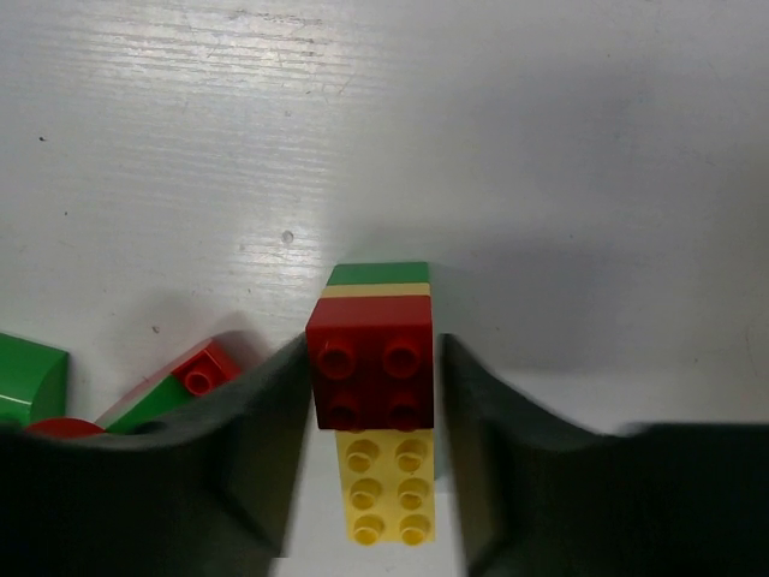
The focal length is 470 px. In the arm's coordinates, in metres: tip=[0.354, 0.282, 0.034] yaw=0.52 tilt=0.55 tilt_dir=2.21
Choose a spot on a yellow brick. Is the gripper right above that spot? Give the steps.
Yellow brick: pixel (386, 465)
Where the gripper would land: (377, 344)
Offset right in the picture ≈ 0.004 m
Offset up in the picture ≈ -0.035 m
Picture right, in the arm's axes = (cos(yaw), sin(yaw)) = (cos(0.52), sin(0.52)) = (0.868, 0.497)
Picture up, in the arm's axes = (-sin(yaw), cos(yaw)) = (-0.497, 0.868)
Move = offset right · picture right + offset up · picture up = 0.004 · (0.868, 0.497) + (-0.035) · (-0.497, 0.868) = (0.021, -0.028) m
Goal = tip + move = (0.354, 0.282) + (0.021, -0.028) = (0.375, 0.254) m
Length of the move = √(0.021² + (-0.028)²) = 0.035 m
Lined up (within 0.02 m)? 0.035 ≥ 0.02, so no
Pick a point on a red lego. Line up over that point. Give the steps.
Red lego: pixel (369, 343)
Where the gripper would land: (377, 344)
Offset right in the picture ≈ 0.002 m
Offset up in the picture ≈ 0.013 m
Picture right, in the arm's axes = (cos(yaw), sin(yaw)) = (cos(0.52), sin(0.52)) = (0.868, 0.497)
Picture up, in the arm's axes = (-sin(yaw), cos(yaw)) = (-0.497, 0.868)
Move = offset right · picture right + offset up · picture up = 0.002 · (0.868, 0.497) + 0.013 · (-0.497, 0.868) = (-0.005, 0.012) m
Goal = tip + move = (0.354, 0.282) + (-0.005, 0.012) = (0.349, 0.294) m
Length of the move = √((-0.005)² + 0.012²) = 0.013 m
Lined up before moving (within 0.02 m)? 0.013 < 0.02, so yes
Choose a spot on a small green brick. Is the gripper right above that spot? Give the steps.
Small green brick: pixel (377, 273)
Where the gripper would land: (377, 344)
Offset right in the picture ≈ 0.001 m
Offset up in the picture ≈ 0.021 m
Picture right, in the arm's axes = (cos(yaw), sin(yaw)) = (cos(0.52), sin(0.52)) = (0.868, 0.497)
Picture up, in the arm's axes = (-sin(yaw), cos(yaw)) = (-0.497, 0.868)
Move = offset right · picture right + offset up · picture up = 0.001 · (0.868, 0.497) + 0.021 · (-0.497, 0.868) = (-0.010, 0.019) m
Goal = tip + move = (0.354, 0.282) + (-0.010, 0.019) = (0.344, 0.301) m
Length of the move = √((-0.010)² + 0.019²) = 0.021 m
Lined up (within 0.02 m)? 0.021 ≥ 0.02, so no
